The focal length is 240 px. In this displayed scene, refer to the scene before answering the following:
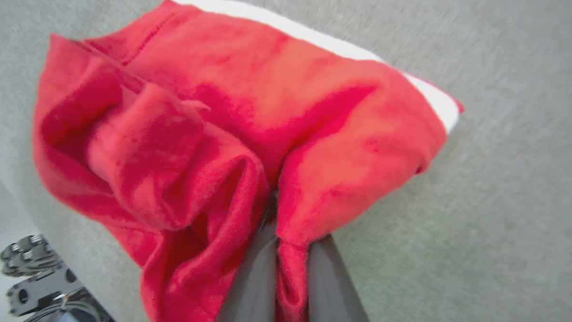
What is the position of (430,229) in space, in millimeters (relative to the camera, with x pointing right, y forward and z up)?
(76, 122, -37)

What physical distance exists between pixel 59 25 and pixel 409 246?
28.4 cm

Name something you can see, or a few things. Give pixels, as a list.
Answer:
- garment (235, 111)

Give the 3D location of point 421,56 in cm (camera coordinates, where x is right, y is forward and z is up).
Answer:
(7.8, 13.3, 6.0)

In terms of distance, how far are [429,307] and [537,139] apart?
0.366 feet

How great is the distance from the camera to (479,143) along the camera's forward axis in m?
0.126

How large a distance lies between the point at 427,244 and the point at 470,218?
0.087 ft

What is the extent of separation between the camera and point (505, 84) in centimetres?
12.9

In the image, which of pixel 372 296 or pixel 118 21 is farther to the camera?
pixel 118 21

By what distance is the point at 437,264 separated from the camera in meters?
0.119

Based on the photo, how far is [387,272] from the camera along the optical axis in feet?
0.401

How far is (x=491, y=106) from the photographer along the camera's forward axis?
12.9 centimetres

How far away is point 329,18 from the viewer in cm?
14.0

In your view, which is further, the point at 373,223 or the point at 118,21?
the point at 118,21

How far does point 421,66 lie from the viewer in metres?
0.133

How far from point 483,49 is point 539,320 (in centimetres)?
14.9

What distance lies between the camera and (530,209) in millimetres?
119
